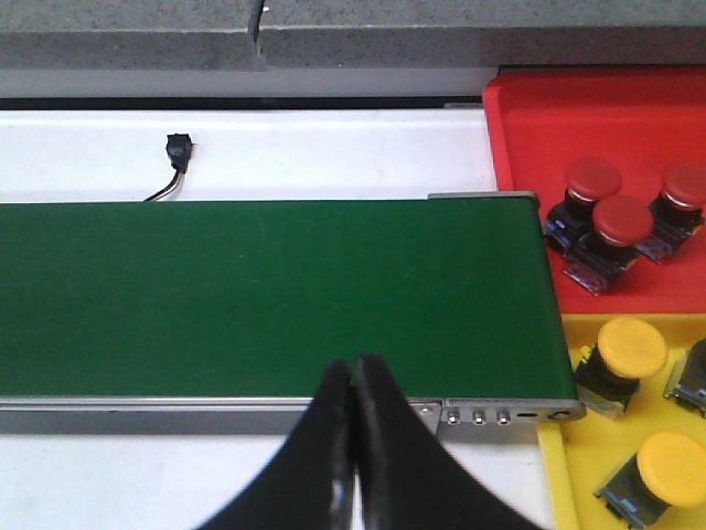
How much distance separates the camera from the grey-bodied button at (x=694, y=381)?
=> around 34.5cm
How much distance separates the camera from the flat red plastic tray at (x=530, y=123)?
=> around 52.2cm
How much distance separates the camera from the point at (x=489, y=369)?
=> around 31.8cm
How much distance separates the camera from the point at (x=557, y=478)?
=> around 32.1cm
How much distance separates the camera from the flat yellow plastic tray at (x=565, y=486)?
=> around 31.8cm
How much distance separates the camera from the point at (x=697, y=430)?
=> around 35.8cm
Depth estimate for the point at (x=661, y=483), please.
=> around 27.3cm
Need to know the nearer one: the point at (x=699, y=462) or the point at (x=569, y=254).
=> the point at (x=699, y=462)
